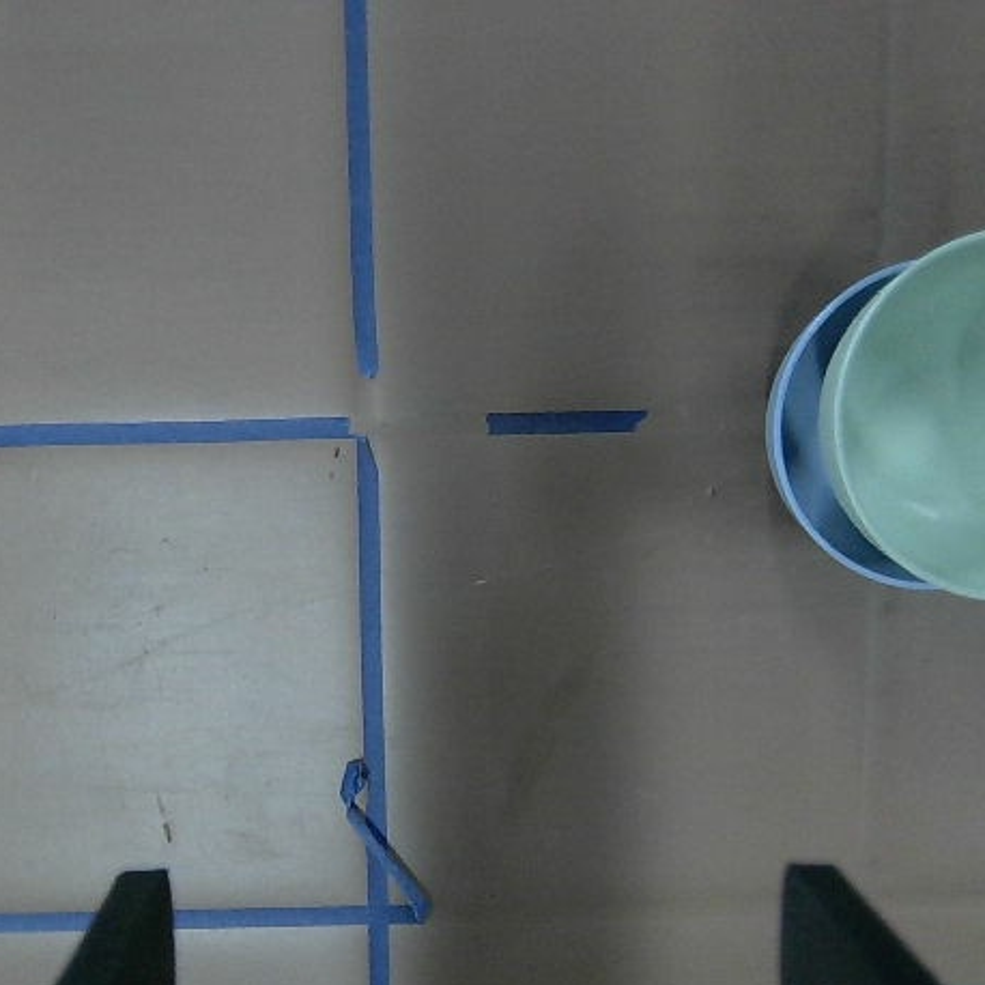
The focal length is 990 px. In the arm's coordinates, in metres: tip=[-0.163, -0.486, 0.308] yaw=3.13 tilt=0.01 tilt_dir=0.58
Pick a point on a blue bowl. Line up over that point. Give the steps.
Blue bowl: pixel (794, 403)
Spot straight below the gripper: (437, 568)
Offset right in the image ≈ 0.146 m
Offset up in the image ≈ 0.076 m
Image right, in the arm's axes = (cos(yaw), sin(yaw)) = (cos(3.13), sin(3.13)) = (-1.000, 0.012)
Image up, in the arm's axes = (-sin(yaw), cos(yaw)) = (-0.012, -1.000)
Move = offset right × image right + offset up × image up = 0.146 × (-1.000, 0.012) + 0.076 × (-0.012, -1.000) = (-0.147, -0.074) m
Target = tip + move = (-0.163, -0.486) + (-0.147, -0.074) = (-0.310, -0.560) m
Length of the move = √((-0.147)² + (-0.074)²) = 0.165 m
Already lined up (within 0.02 m)? 0.165 ≥ 0.02, so no
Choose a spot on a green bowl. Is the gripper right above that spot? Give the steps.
Green bowl: pixel (955, 377)
Spot straight below the gripper: (437, 568)
Offset right in the image ≈ 0.232 m
Offset up in the image ≈ 0.086 m
Image right, in the arm's axes = (cos(yaw), sin(yaw)) = (cos(3.13), sin(3.13)) = (-1.000, 0.012)
Image up, in the arm's axes = (-sin(yaw), cos(yaw)) = (-0.012, -1.000)
Move = offset right × image right + offset up × image up = 0.232 × (-1.000, 0.012) + 0.086 × (-0.012, -1.000) = (-0.233, -0.083) m
Target = tip + move = (-0.163, -0.486) + (-0.233, -0.083) = (-0.396, -0.569) m
Length of the move = √((-0.233)² + (-0.083)²) = 0.247 m
Lined up (within 0.02 m)? 0.247 ≥ 0.02, so no
